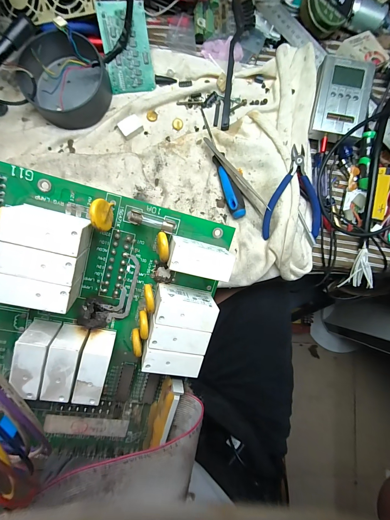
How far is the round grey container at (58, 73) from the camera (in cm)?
32.9
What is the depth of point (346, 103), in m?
0.33
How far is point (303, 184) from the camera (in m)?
0.32
